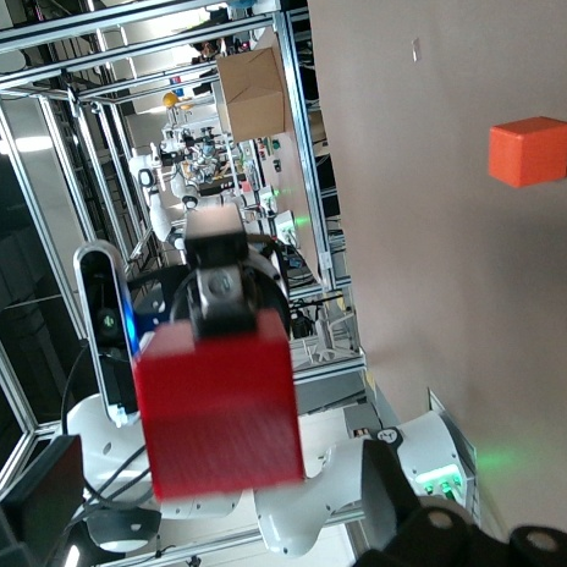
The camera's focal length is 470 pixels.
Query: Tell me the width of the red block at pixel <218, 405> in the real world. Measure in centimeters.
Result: approximately 5.3 centimetres
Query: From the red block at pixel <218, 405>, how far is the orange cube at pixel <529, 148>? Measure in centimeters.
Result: approximately 38.8 centimetres
